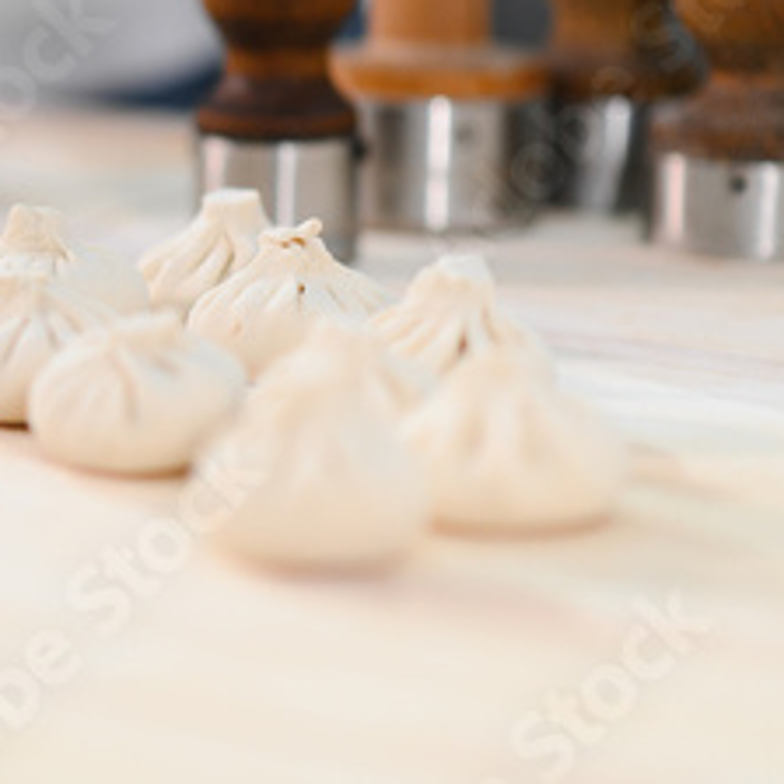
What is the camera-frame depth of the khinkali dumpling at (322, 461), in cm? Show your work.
Edge pixels: (323, 321), (323, 570)
Physical span across the line of sight ≈ 4.8 cm
Apparent span = 570 - 321 = 249 px
Focal length ≈ 4230 px
Distance = focal length × physical span / apparent span = 4230 × 4.8 / 249 = 81.5 cm
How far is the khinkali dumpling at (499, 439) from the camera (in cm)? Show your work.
Edge pixels: (402, 439), (619, 439)
Physical span across the line of sight ≈ 4.3 cm
Apparent span = 619 - 402 = 217 px
Distance = focal length × physical span / apparent span = 4230 × 4.3 / 217 = 83.8 cm
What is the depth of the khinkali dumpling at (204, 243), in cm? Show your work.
Edge pixels: (150, 302), (260, 195)
Physical span across the line of sight ≈ 3.6 cm
Apparent span = √((260 - 150)² + (302 - 195)²) = 153 px
Distance = focal length × physical span / apparent span = 4230 × 3.6 / 153 = 99.5 cm
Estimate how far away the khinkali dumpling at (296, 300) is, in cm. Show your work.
Edge pixels: (197, 334), (320, 221)
Physical span across the line of sight ≈ 3.7 cm
Apparent span = √((320 - 197)² + (334 - 221)²) = 167 px
Distance = focal length × physical span / apparent span = 4230 × 3.7 / 167 = 93.7 cm
